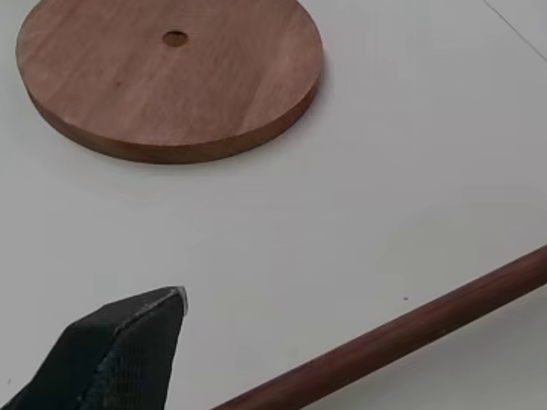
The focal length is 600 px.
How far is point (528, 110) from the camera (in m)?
0.305
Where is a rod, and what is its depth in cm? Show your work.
Pixel: (329, 373)
Endpoints: (414, 309), (430, 341)
Apparent span = sqrt((430 - 414)^2 + (341 - 309)^2) = 36 px
Actual span: about 1.1 cm
Distance from the camera = focal length * actual span / apparent span = 600 * 1.1 / 36 = 18.3 cm
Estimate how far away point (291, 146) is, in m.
0.265
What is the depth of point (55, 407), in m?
0.063
